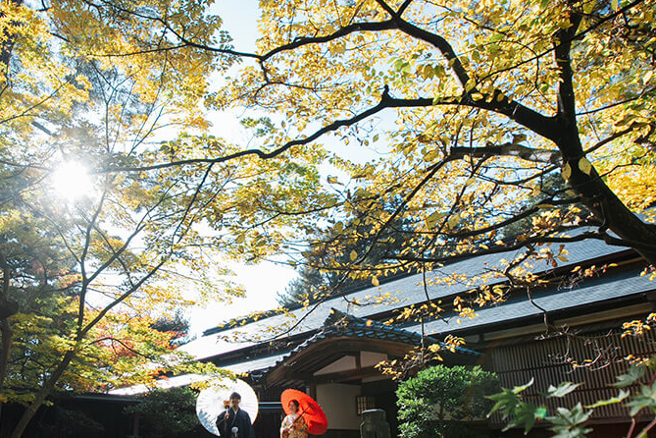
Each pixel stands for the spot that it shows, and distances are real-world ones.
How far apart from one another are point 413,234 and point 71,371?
18.7 feet

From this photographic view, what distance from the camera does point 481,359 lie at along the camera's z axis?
11741 millimetres

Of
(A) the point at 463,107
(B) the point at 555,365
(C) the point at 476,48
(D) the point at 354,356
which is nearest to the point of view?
(C) the point at 476,48

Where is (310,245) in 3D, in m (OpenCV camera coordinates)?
(-0.19, 0.27, 5.18)

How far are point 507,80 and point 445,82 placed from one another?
2.52 feet

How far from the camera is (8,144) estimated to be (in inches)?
247

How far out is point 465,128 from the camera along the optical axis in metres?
6.01

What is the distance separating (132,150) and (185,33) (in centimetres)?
180

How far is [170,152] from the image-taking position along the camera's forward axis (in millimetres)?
6300

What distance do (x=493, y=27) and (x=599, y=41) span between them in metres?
0.90

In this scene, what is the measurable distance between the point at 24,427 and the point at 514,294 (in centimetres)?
1074

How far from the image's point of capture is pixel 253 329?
1703cm

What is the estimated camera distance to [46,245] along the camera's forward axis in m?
8.46

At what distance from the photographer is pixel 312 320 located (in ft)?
55.1

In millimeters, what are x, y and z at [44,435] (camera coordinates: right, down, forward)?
(-5906, 4501, 10120)

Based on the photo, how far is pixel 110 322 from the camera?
741 cm

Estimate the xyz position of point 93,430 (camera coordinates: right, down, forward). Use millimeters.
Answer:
(-5283, 4760, 11084)

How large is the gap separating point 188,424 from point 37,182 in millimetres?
7443

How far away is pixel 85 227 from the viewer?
7159mm

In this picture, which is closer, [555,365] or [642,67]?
[642,67]

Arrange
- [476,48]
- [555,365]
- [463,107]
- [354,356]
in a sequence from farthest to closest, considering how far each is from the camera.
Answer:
1. [354,356]
2. [555,365]
3. [463,107]
4. [476,48]

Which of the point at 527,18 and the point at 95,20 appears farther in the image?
the point at 95,20

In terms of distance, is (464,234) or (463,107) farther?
(463,107)
